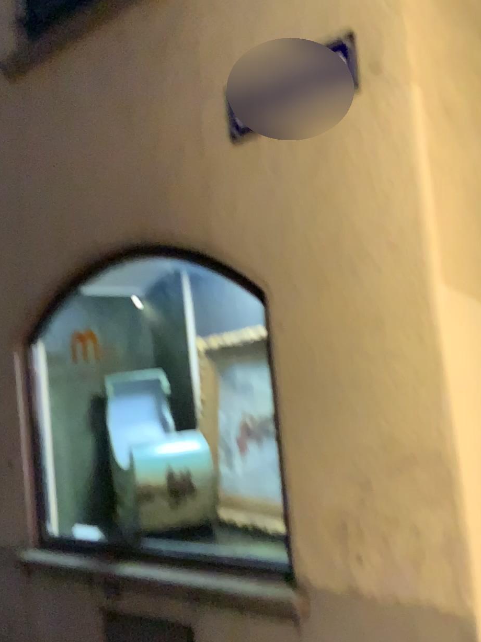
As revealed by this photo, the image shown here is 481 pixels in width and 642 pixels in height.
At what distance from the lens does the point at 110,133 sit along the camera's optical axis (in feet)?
12.6

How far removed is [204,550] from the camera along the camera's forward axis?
351 cm

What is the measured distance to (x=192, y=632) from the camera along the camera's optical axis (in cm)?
350

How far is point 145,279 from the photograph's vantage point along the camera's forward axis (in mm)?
3930

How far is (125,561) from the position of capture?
151 inches

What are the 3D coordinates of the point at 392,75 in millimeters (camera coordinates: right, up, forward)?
(495, 802, 2678)

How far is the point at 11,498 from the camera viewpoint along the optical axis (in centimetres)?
458

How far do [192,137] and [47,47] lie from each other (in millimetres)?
1246

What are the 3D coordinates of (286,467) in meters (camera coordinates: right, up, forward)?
(0.17, -0.54, 3.05)

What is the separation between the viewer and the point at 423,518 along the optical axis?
2.63m

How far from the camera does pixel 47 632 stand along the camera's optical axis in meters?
4.30

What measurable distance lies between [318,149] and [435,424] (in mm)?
1046

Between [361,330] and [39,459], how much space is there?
2425 millimetres

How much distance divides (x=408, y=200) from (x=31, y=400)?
2.67 meters

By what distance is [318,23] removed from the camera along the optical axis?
114 inches

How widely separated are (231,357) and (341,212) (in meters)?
1.69

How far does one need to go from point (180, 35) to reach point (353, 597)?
2.30m

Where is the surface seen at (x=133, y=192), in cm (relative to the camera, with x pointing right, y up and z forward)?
(-48, 58, 373)
